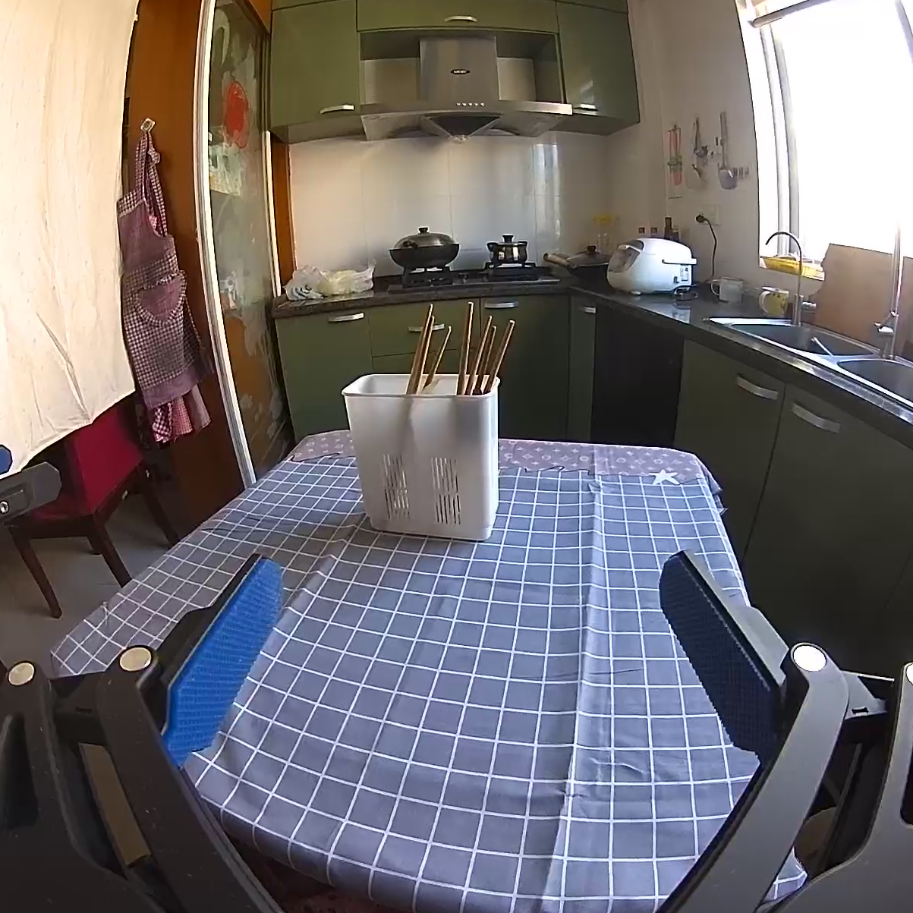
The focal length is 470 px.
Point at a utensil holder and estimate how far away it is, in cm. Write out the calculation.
Pixel: (427, 456)
Edge pixels: (354, 458), (497, 458)
Size in pixels = 497 - 354 = 143 px
True size ≈ 14.3 cm
Distance = focal length × true size / size in pixels = 470 × 14.3 / 143 = 47.0 cm
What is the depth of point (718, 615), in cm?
7.9
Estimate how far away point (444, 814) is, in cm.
21.0
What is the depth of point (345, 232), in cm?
221.0
